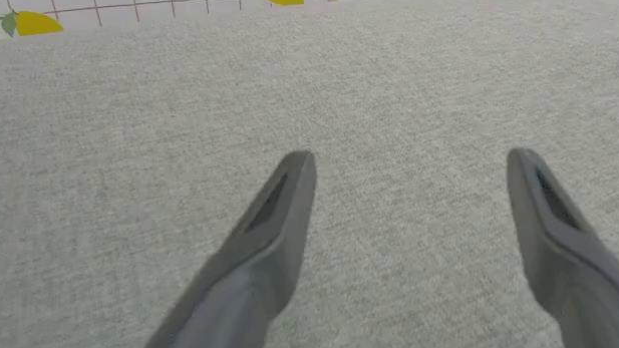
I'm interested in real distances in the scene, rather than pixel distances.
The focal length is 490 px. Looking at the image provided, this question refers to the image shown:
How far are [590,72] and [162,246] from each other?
0.197 metres

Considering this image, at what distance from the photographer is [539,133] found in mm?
169

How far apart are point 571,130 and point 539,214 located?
0.111 m

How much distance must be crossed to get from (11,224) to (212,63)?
0.331ft

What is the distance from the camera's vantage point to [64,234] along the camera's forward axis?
5.35 inches

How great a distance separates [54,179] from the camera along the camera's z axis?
15.3 centimetres

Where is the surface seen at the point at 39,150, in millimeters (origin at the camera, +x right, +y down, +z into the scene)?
(-82, -8, 163)

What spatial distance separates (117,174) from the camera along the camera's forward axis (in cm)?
15.4

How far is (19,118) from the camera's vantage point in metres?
0.178

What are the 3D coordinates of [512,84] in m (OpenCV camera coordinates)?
(0.088, -0.039, 0.199)

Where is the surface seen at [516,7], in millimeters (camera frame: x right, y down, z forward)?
(127, -103, 278)

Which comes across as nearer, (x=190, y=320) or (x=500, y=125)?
(x=190, y=320)

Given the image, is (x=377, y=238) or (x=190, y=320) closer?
(x=190, y=320)

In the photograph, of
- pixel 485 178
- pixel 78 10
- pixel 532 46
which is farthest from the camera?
pixel 78 10

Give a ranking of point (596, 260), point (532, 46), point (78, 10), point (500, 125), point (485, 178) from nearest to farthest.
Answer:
point (596, 260) → point (485, 178) → point (500, 125) → point (532, 46) → point (78, 10)

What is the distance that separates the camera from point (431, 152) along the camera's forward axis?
161 mm

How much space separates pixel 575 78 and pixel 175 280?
18.6 cm

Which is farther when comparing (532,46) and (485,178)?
(532,46)

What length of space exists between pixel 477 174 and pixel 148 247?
97 mm

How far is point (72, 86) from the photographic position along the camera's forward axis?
0.196m

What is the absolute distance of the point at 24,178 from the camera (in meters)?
0.153

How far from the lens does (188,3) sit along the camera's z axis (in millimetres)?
736

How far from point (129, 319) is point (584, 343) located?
0.092 m
